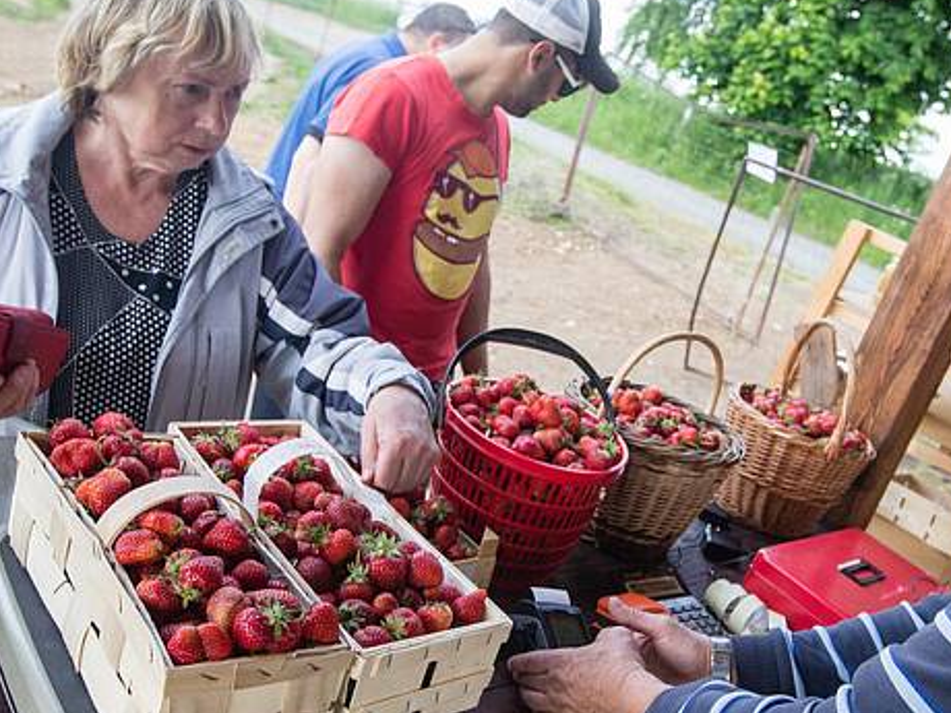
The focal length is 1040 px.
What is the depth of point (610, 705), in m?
1.033
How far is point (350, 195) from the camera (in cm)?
164.0
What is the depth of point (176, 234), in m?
1.307
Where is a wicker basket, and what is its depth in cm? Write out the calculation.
Pixel: (664, 472)
Edges: (633, 559), (710, 339)
Span in pixels = √((710 - 633)² + (559 - 339)²) = 233 px
True span ≈ 32.7 cm
Depth = focal length × true span / span in pixels = 1040 × 32.7 / 233 = 146.0 cm
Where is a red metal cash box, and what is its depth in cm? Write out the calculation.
Pixel: (834, 577)
Edges: (745, 579), (939, 583)
Span in pixels = √((939 - 745)² + (583 - 579)²) = 194 px
True span ≈ 28.9 cm
Depth = focal length × true span / span in pixels = 1040 × 28.9 / 194 = 154.9 cm
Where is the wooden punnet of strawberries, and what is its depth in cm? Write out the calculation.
Pixel: (344, 546)
Edges: (197, 435), (447, 629)
Span in pixels = √((447 - 197)² + (629 - 435)²) = 316 px
True span ≈ 28.8 cm
Depth = focal length × true span / span in pixels = 1040 × 28.8 / 316 = 94.8 cm
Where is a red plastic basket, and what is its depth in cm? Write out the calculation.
Pixel: (519, 480)
Edges: (493, 329), (536, 579)
Span in pixels = √((536 - 493)² + (579 - 329)²) = 254 px
True span ≈ 30.6 cm
Depth = focal length × true span / span in pixels = 1040 × 30.6 / 254 = 125.3 cm
